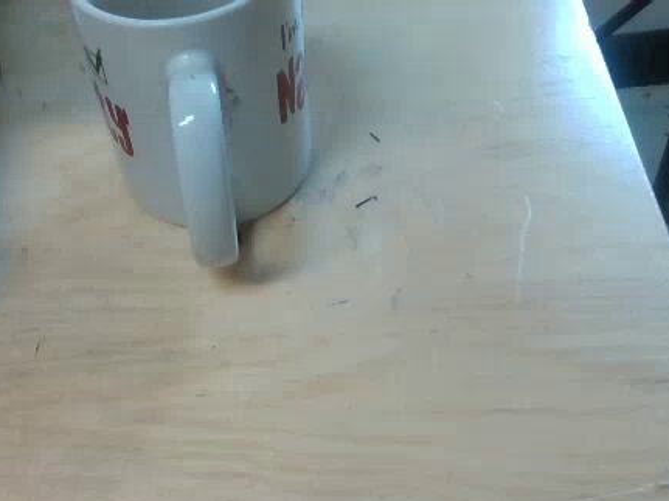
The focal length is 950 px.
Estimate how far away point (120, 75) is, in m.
0.321
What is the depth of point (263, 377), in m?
0.334
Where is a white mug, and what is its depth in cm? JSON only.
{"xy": [194, 103], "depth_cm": 29.8}
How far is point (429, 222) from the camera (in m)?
0.366
